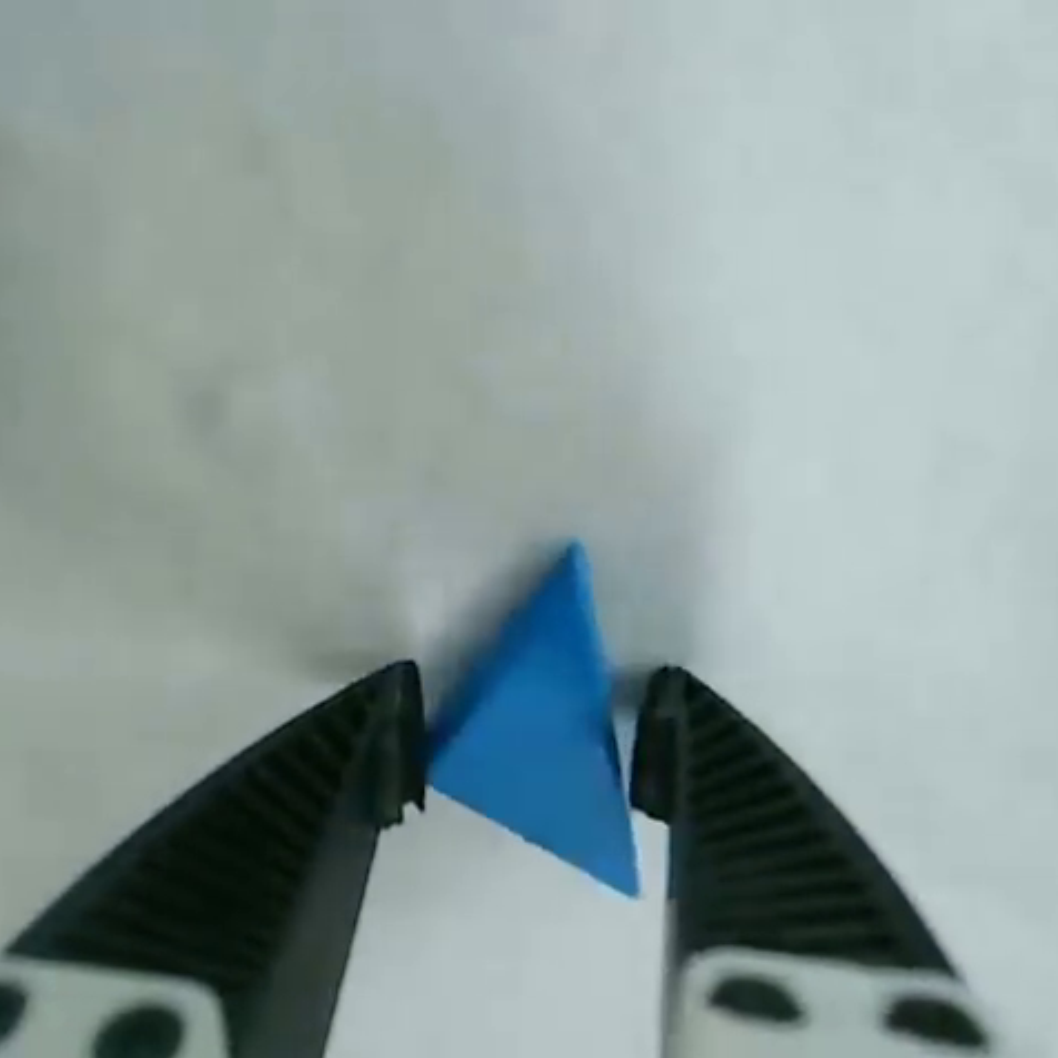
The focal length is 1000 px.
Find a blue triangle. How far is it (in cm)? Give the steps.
Position in the image: (543, 779)
Endpoints: (429, 746), (611, 718)
Size in pixels = sqrt((611 - 429)^2 + (746 - 718)^2) = 184 px
Actual size ≈ 2.3 cm
Distance = focal length * actual size / size in pixels = 1000 * 2.3 / 184 = 12.5 cm
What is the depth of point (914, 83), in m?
0.097
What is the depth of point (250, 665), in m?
0.129
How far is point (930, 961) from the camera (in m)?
0.080
